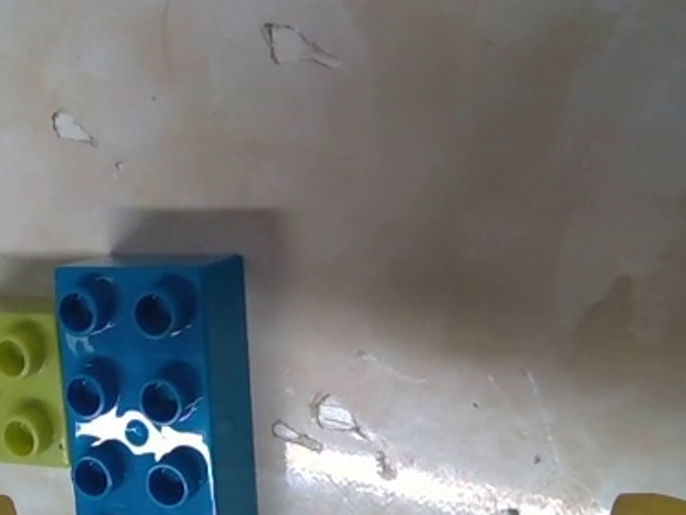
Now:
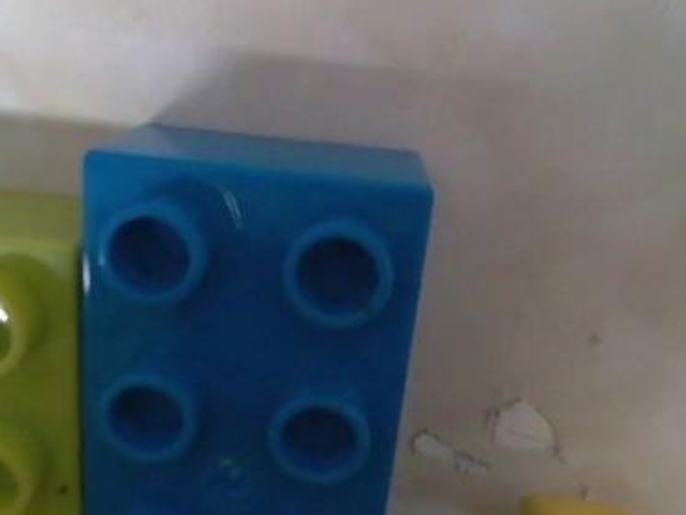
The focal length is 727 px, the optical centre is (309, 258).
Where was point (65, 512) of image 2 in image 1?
[61, 457]
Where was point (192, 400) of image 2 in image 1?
[102, 383]
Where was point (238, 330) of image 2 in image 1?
[123, 347]
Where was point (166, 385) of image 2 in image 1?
[89, 376]
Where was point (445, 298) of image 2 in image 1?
[271, 335]
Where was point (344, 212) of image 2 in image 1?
[160, 281]
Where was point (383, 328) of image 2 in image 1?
[187, 339]
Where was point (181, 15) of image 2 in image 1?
[118, 197]
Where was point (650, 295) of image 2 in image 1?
[384, 321]
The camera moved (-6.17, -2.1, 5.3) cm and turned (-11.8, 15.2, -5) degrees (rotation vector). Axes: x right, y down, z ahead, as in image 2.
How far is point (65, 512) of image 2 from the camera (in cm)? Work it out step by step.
Same point in image 1: (61, 457)
Lens distortion: small
Corrected for the turn = (61, 457) rotated by (11.8, -15.2, 5) degrees = (-181, 285)
Parallax in x = -181 - 65 = -246 px
Pixels from centre = -181 - 309 = -490 px
Depth = (focal length · move right - pixels from centre · move ahead) / parallax = (727 · (-6.17) - (-490) · 5.3) / (-246) = (-4485.59 - (-2597)) / (-246) = -1888.59 / (-246) = 7.7 cm
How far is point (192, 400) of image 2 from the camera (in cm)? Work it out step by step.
Same point in image 1: (102, 383)
Lens distortion: small
Corrected for the turn = (102, 383) rotated by (11.8, -15.2, 5) degrees = (-130, 208)
Parallax in x = -130 - 192 = -322 px
Pixels from centre = -130 - 309 = -439 px
Depth = (focal length · move right - pixels from centre · move ahead) / parallax = (727 · (-6.17) - (-439) · 5.3) / (-322) = (-4485.59 - (-2326.7)) / (-322) = -2158.89 / (-322) = 6.7 cm
